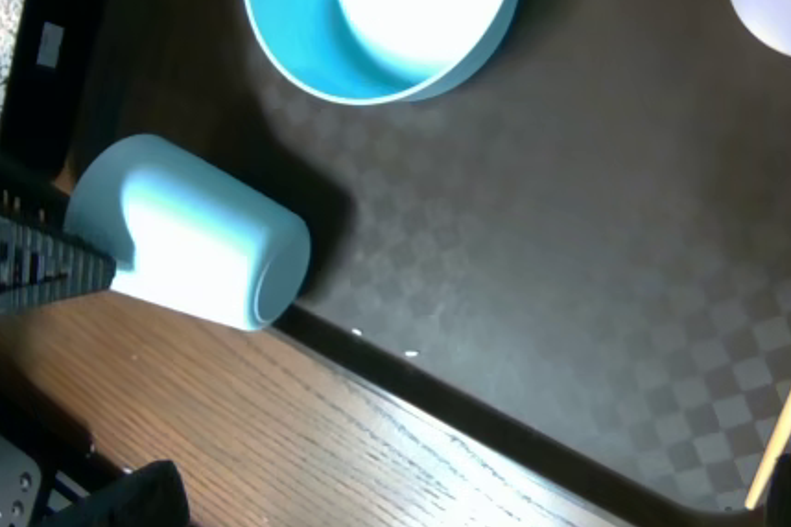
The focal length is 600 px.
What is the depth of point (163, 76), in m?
0.32
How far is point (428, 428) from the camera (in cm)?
29.0
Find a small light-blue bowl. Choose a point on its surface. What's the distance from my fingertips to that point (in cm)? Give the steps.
Where the fingertips would meet: at (461, 509), depth ≈ 9.5 cm
Small light-blue bowl: at (380, 32), depth ≈ 27.7 cm
Ahead = object depth − fingertip depth = 27.7 − 9.5 = 18.2 cm
Right of the fingertips ≈ -3.8 cm
Down from the fingertips ≈ -15.5 cm
Distance = √(ahead² + right² + down²) = √(18.2² + (-3.8)² + (-15.5)²) = 24.2 cm
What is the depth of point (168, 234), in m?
0.25
